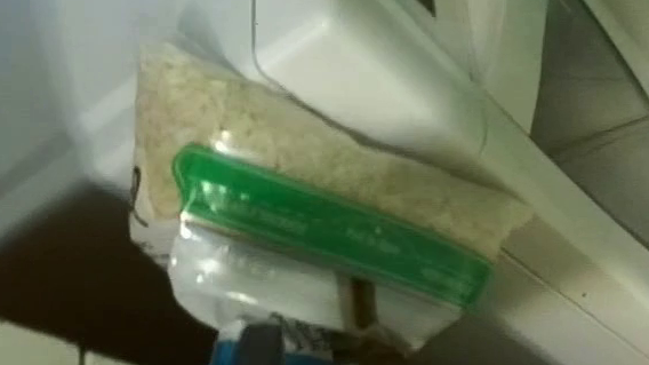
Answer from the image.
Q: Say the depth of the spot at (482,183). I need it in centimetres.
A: The depth is 28 centimeters.
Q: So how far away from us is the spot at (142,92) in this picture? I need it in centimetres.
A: I'd say 25 centimeters.
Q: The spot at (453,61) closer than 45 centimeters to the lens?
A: Yes
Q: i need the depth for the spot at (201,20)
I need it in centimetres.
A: About 28 centimeters from the camera.
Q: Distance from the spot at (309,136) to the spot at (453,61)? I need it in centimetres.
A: Looks like 6 centimeters.
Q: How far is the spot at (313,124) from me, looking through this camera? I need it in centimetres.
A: Depth: 25 centimeters.
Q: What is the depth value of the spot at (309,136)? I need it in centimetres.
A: Around 25 centimeters.
